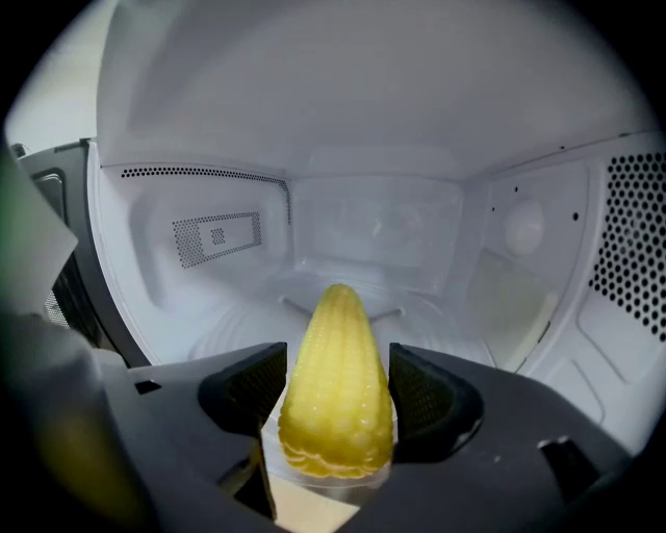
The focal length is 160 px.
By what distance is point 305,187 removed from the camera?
25.0 centimetres

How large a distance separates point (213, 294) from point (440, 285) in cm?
32.3

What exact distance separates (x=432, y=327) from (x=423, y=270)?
0.329ft

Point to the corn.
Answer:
(336, 402)

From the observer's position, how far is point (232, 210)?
189mm

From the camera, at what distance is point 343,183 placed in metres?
0.23

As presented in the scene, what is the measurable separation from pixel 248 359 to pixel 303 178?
0.26 metres

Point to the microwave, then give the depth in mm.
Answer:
(364, 157), 173 mm

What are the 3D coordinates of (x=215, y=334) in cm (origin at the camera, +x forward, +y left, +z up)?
(13.7, 12.6, -7.3)

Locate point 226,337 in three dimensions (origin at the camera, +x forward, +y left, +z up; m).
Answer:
(0.135, 0.111, -0.074)

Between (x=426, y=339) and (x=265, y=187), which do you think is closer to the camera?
(x=426, y=339)

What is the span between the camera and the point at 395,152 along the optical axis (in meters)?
0.15

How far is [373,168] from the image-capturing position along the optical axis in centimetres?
18.9

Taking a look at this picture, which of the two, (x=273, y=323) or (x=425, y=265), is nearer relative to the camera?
(x=273, y=323)

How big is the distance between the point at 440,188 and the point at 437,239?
0.07 m

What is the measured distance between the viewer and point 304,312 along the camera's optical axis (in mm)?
184

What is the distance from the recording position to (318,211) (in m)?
0.26

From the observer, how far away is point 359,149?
0.523 feet
